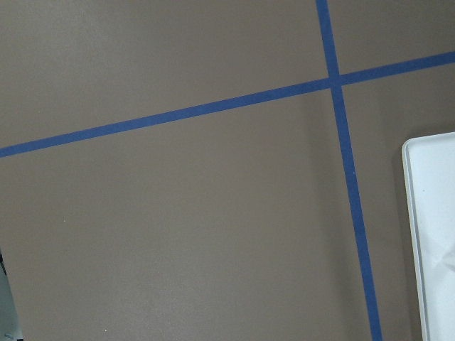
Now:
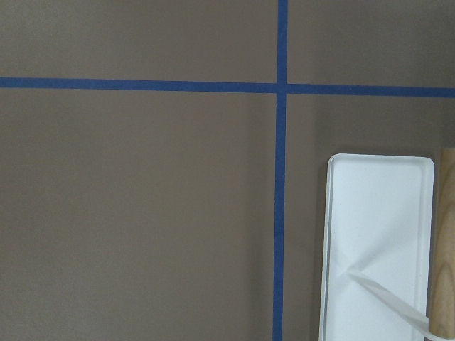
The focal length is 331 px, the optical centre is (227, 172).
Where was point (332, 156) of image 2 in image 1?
[405, 142]
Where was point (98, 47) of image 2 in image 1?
[146, 85]
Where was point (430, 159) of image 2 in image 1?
out of view
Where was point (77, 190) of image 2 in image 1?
[156, 221]
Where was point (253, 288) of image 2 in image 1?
[342, 290]
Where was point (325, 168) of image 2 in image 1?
[400, 155]
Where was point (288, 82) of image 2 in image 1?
[341, 73]
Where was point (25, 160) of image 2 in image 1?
[107, 202]
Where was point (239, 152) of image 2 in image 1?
[302, 157]
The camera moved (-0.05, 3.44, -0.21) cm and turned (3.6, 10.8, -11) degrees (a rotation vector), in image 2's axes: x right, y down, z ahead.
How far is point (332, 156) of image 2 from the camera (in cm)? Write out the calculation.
Same point in image 1: (405, 142)
Lens distortion: small
Without the rotation = (405, 142) rotated by (-3.6, -10.8, 11) degrees = (332, 190)
Parallax in y = 190 − 156 = 34 px
Pixels from centre = 190 − 172 = 18 px
Depth = (focal length × move down − pixels from centre × move ahead) ÷ parallax = (331 × 3.44 − 18 × (-0.21)) ÷ 34 = (1138.64 − (-3.78)) ÷ 34 = 1142.42 ÷ 34 = 33.6 cm
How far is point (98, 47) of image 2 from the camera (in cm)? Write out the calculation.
Same point in image 1: (146, 85)
Lens distortion: small
Without the rotation = (146, 85) rotated by (-3.6, -10.8, 11) degrees = (96, 82)
Parallax in y = 82 − 47 = 35 px
Pixels from centre = 82 − 172 = -90 px
Depth = (focal length × move down − pixels from centre × move ahead) ÷ parallax = (331 × 3.44 − (-90) × (-0.21)) ÷ 35 = (1138.64 − 18.9) ÷ 35 = 1119.74 ÷ 35 = 32.0 cm
